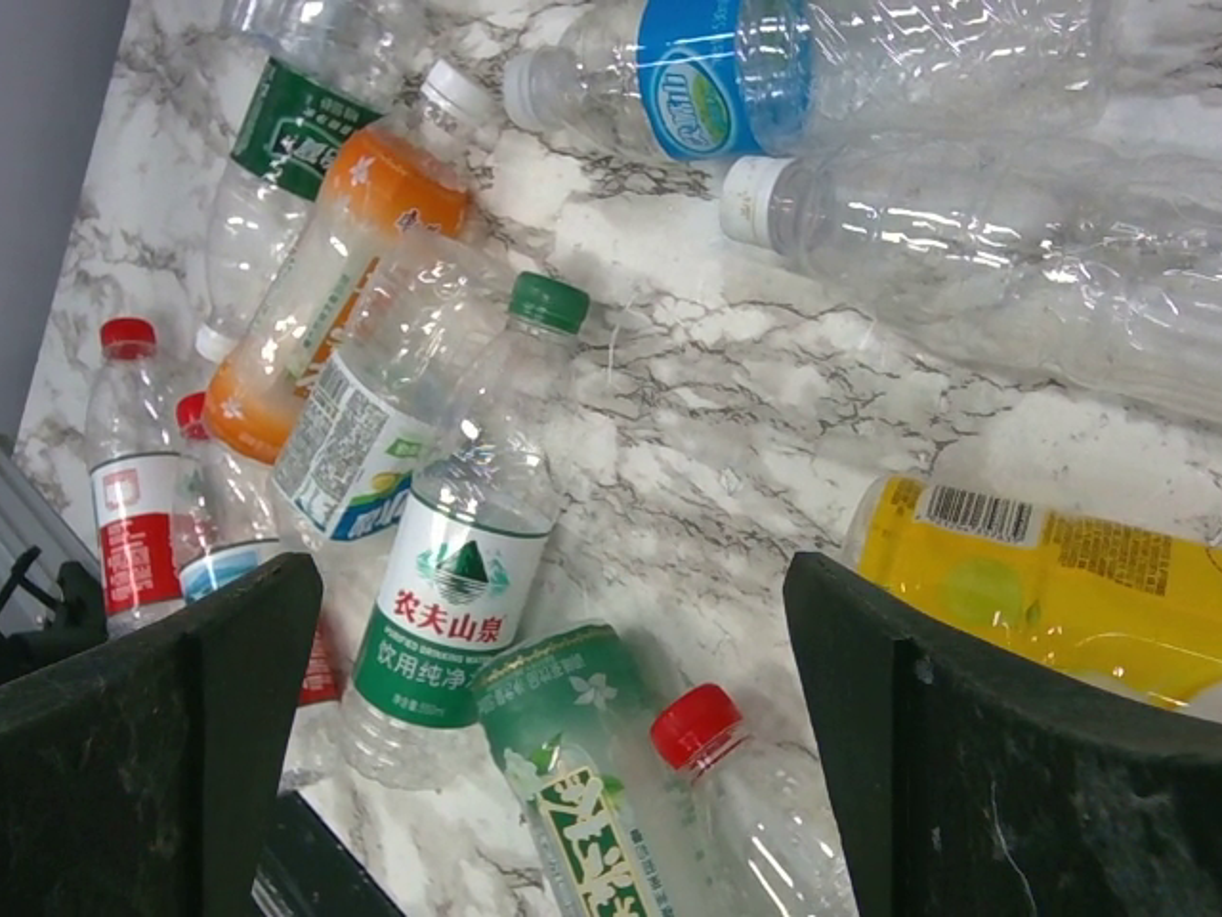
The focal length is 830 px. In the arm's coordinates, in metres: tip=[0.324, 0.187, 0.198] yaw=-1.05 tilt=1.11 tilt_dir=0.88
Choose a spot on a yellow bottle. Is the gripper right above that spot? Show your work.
Yellow bottle: pixel (1144, 593)
Spot straight below the gripper: (854, 560)
Offset right in the picture ~ 0.088 m
Offset up in the picture ~ -0.009 m
Picture right, in the arm's axes = (cos(yaw), sin(yaw)) = (cos(-1.05), sin(-1.05)) = (0.498, -0.867)
Picture up, in the arm's axes = (-sin(yaw), cos(yaw)) = (0.867, 0.498)
Move = offset right * picture right + offset up * picture up = 0.088 * (0.498, -0.867) + (-0.009) * (0.867, 0.498) = (0.036, -0.081) m
Goal = tip + move = (0.324, 0.187) + (0.036, -0.081) = (0.360, 0.106) m
Distance to move = sqrt(0.036**2 + (-0.081)**2) = 0.089 m
Lined up (within 0.02 m)? 0.089 >= 0.02, so no
